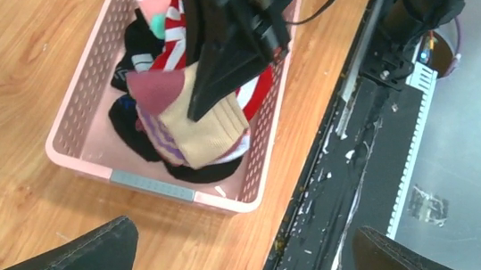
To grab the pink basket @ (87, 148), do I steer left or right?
Left
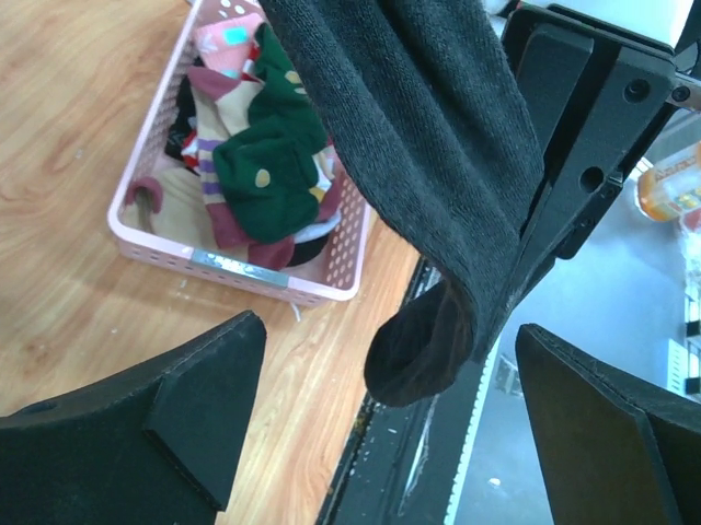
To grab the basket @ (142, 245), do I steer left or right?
Left
